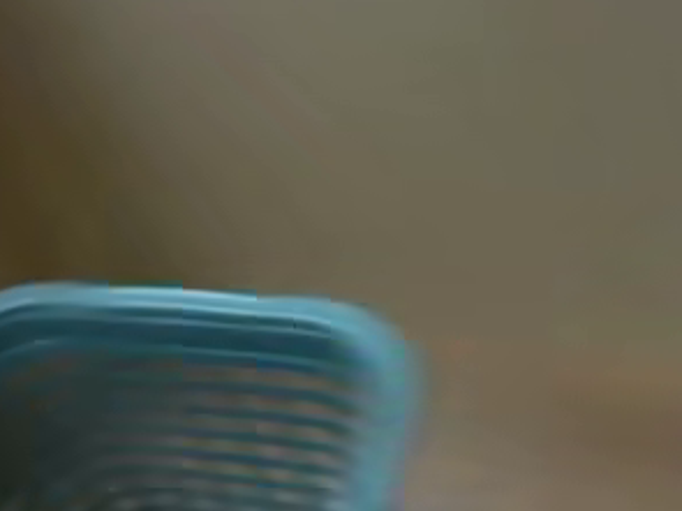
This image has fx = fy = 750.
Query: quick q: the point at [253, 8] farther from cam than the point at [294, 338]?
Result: Yes.
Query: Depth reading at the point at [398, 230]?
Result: 27.0in.
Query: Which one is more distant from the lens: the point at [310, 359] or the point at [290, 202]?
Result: The point at [290, 202].
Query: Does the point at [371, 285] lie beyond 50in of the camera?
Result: No.
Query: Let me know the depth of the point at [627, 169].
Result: 22.1in.
